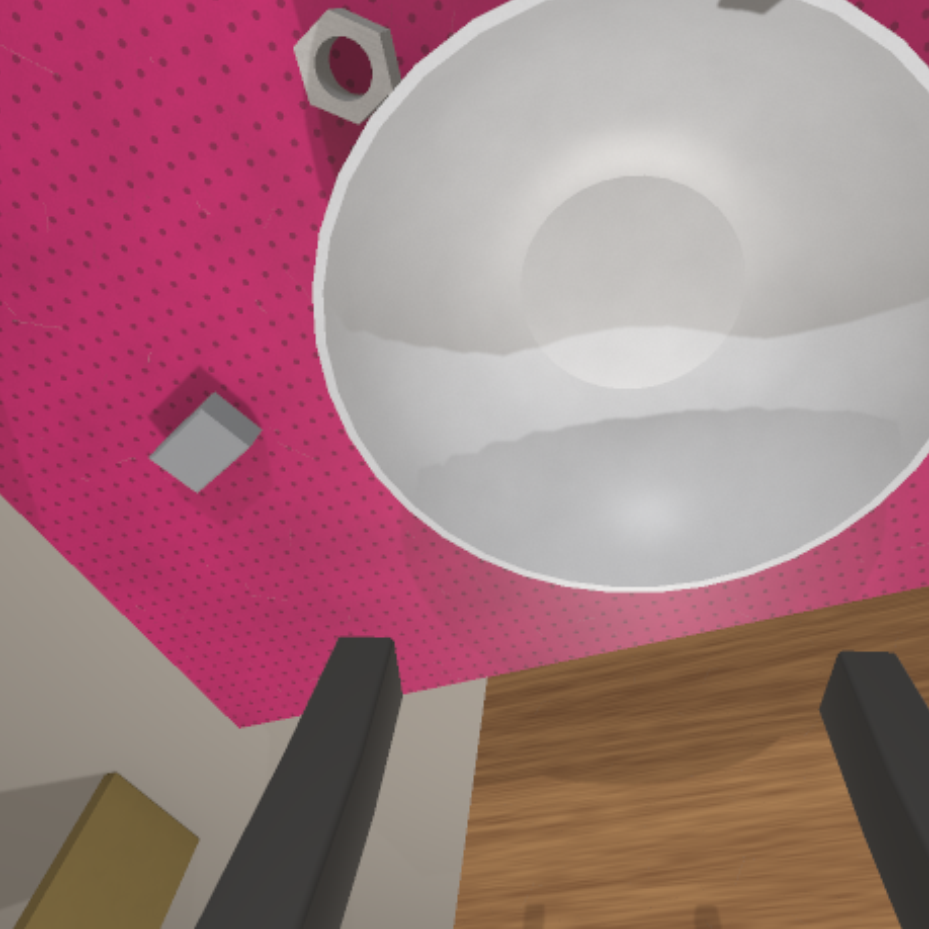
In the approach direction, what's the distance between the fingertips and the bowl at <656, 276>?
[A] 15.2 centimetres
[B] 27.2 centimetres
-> A
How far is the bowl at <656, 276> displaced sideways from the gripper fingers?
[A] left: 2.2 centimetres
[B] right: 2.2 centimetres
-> B
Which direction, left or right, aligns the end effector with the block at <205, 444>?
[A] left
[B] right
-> A
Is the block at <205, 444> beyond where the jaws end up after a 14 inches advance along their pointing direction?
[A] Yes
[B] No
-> B
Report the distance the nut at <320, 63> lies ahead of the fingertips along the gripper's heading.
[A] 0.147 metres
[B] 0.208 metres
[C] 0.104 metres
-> A
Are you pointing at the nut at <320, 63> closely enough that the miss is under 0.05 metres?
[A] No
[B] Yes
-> A
